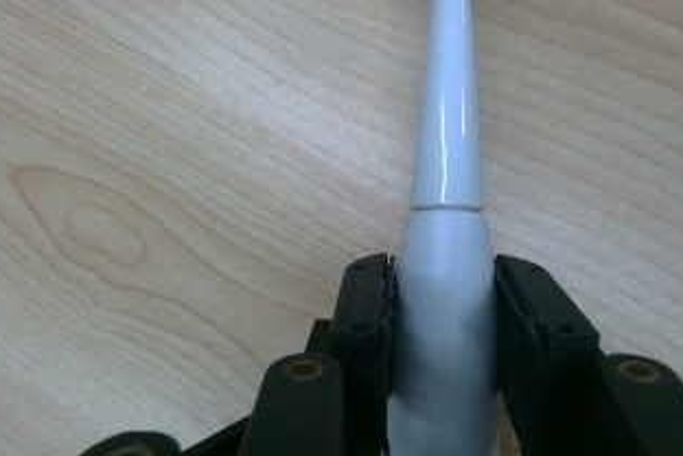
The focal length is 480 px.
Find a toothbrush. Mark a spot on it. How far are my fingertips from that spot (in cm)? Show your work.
Where the fingertips would meet: at (437, 290), depth ≈ 11.2 cm
Toothbrush: at (441, 286), depth ≈ 8.7 cm
Forward = object depth − fingertip depth = 8.7 − 11.2 = -2.5 cm
Right of the fingertips ≈ -0.1 cm
Down from the fingertips ≈ -0.2 cm
Total distance = √(forward² + right² + down²) = √((-2.5)² + (-0.1)² + (-0.2)²) = 2.5 cm
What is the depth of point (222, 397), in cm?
12.2
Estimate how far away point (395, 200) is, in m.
0.121
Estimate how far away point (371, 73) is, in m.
0.123
